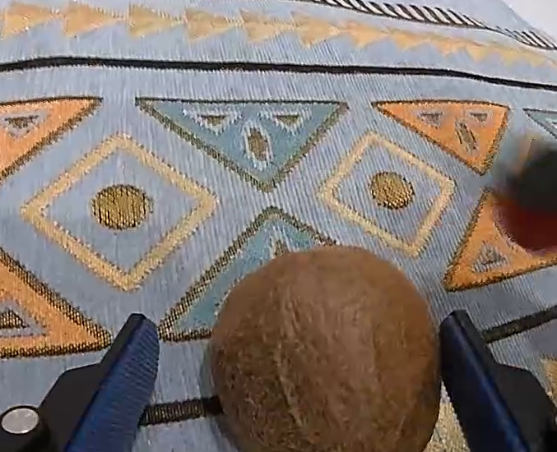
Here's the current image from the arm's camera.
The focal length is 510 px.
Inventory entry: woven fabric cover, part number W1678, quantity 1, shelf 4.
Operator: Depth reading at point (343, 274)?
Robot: roughly 4.3 inches
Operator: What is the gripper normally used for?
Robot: A gripper is used to grasp, hold and move objects.
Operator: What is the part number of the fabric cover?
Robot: The part number of the fabric cover is W1678.
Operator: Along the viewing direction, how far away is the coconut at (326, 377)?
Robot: roughly 3.9 inches
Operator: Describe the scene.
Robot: A round, rough brown object that looks like a coconut sits between two dark blue and black gripper fingers. Beneath it is a grey-blue woven fabric with orange and teal triangles, tan diamonds and dark stripes. A blurry dark and red shape shows at the right edge.
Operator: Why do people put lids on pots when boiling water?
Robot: A lid traps heat, so the water boils faster and uses less energy.
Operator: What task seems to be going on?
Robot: Gripping a round brown object.
